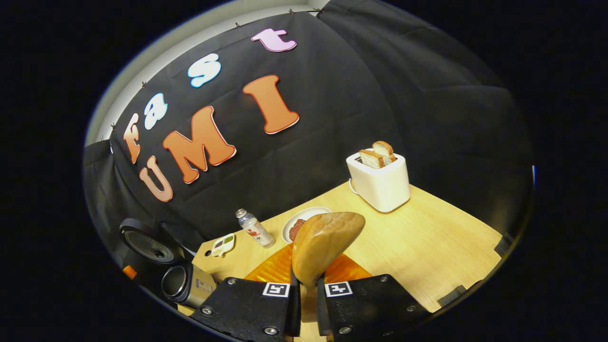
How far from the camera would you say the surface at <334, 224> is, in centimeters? It's 7.8 centimeters away.
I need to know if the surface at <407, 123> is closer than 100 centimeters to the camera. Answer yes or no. Yes
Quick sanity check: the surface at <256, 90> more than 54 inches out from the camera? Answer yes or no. No
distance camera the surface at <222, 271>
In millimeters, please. Its depth is about 435 millimeters.
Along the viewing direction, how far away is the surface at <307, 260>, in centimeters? 7.6 centimeters, roughly.
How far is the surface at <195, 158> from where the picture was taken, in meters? It's 0.605 meters away.
